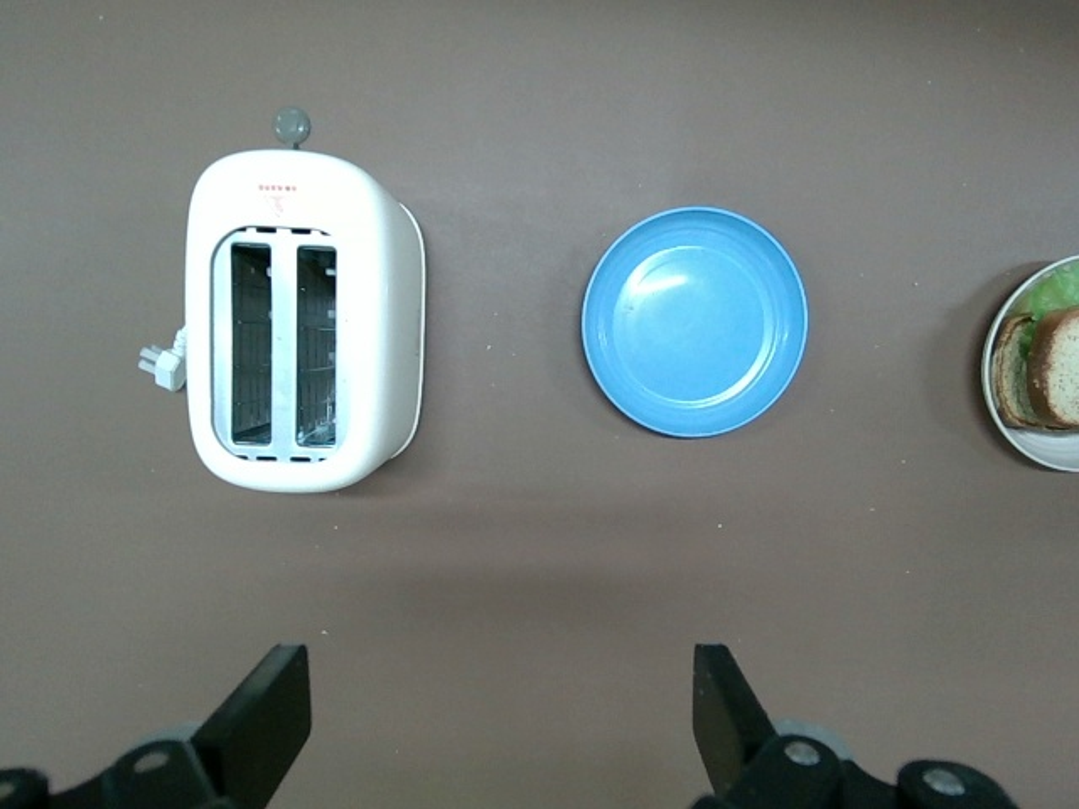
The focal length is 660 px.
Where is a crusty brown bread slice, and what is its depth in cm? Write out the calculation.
Location: (1054, 349)
Edges: (1052, 312), (1052, 425)
Size in pixels = 425 - 312 = 113 px
Physical size ≈ 9.6 cm
Depth = focal length * physical size / size in pixels = 660 * 9.6 / 113 = 56.1 cm
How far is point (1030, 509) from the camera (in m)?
0.621
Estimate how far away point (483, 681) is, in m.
0.614
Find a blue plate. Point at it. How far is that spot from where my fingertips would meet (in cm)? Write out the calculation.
Where the fingertips would meet: at (504, 658), depth ≈ 16.4 cm
Blue plate: at (695, 321), depth ≈ 58.0 cm
Forward = object depth - fingertip depth = 58.0 - 16.4 = 41.6 cm
Right of the fingertips ≈ 14.4 cm
Down from the fingertips ≈ -14.3 cm
Distance = sqrt(forward^2 + right^2 + down^2) = sqrt(41.6^2 + 14.4^2 + (-14.3)^2) = 46.3 cm
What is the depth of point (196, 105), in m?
0.550
